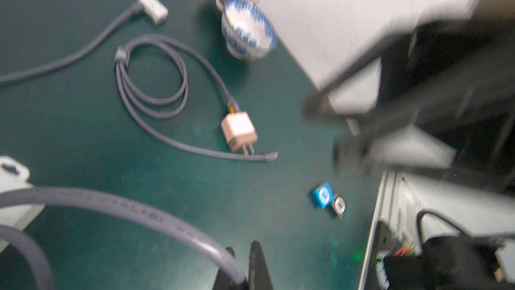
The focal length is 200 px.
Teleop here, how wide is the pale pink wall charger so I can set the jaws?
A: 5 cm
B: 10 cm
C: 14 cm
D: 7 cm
A
